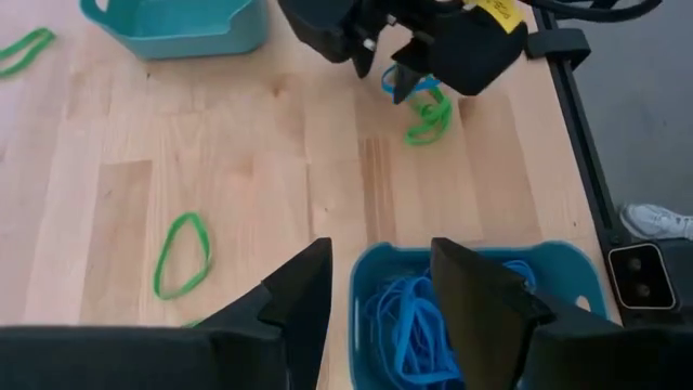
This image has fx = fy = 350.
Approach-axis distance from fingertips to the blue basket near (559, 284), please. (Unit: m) 0.111
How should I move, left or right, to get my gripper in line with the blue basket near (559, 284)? right
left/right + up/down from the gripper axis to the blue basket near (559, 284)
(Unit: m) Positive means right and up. 0.135, -0.083
